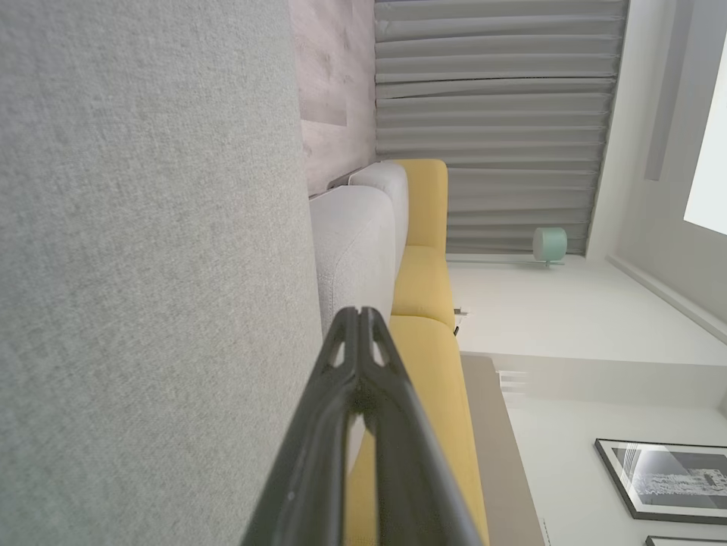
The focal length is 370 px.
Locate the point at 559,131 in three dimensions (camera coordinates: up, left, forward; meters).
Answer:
(1.246, -1.725, 3.318)

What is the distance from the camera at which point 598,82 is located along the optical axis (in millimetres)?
3156

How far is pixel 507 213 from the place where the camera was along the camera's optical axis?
360.8 centimetres

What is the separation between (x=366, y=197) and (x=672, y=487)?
172.1 centimetres

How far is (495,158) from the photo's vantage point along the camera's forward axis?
11.368 ft

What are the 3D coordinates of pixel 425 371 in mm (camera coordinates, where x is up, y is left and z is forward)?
(-358, -224, 1342)

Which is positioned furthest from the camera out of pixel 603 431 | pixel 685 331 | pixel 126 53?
pixel 685 331

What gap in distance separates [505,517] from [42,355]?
54.10 inches

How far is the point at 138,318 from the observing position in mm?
142

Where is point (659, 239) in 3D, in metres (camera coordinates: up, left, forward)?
(0.268, -2.342, 2.931)

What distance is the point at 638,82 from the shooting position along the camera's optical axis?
3.06 meters

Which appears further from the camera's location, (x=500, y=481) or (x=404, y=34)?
(x=404, y=34)

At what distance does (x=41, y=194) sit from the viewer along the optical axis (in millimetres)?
106

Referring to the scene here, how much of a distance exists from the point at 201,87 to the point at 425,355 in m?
1.36

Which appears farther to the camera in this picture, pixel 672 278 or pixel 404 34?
pixel 404 34

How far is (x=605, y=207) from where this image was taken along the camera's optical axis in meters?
3.42

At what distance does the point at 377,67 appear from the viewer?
10.937ft

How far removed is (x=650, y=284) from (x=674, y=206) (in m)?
0.61

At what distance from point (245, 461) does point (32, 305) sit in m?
0.17

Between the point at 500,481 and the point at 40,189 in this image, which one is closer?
the point at 40,189

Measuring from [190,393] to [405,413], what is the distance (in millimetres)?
142

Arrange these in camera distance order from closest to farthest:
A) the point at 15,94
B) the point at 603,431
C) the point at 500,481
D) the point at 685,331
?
1. the point at 15,94
2. the point at 500,481
3. the point at 603,431
4. the point at 685,331

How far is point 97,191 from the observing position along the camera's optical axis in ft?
0.41
